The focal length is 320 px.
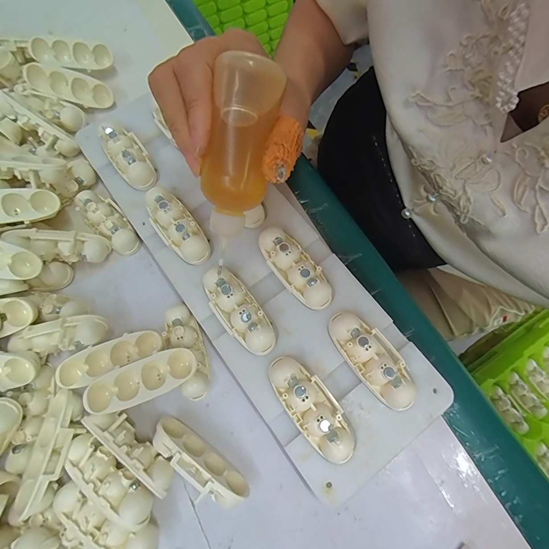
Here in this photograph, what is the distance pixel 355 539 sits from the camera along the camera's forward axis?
0.183 meters

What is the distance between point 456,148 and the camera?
235mm

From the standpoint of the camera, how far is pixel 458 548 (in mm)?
180

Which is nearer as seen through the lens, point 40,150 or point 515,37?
point 515,37

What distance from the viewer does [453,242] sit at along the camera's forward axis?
29.0cm

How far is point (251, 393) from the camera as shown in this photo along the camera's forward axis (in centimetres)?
19.0

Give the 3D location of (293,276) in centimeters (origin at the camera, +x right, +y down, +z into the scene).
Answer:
(1.2, 0.1, 20.6)

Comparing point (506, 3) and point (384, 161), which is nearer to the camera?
point (506, 3)

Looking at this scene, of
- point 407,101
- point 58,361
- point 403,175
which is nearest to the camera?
point 58,361

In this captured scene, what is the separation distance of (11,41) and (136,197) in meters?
0.185

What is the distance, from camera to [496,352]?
44.6 centimetres

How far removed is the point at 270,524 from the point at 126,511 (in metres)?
0.080

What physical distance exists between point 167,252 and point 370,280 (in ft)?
0.477

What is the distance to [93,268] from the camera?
0.781ft

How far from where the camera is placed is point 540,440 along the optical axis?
1.251 ft

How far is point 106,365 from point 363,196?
0.266 metres

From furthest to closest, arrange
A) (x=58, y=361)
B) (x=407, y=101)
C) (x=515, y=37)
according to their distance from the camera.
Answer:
(x=407, y=101), (x=58, y=361), (x=515, y=37)

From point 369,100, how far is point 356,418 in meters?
0.313

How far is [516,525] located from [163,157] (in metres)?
0.327

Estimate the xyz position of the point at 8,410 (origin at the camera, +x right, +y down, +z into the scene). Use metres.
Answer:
(-0.150, 0.077, 0.182)

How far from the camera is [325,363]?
7.72 inches

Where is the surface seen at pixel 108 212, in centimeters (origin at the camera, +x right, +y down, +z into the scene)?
(-12.6, -4.7, 24.5)

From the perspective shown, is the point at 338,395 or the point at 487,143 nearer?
the point at 338,395
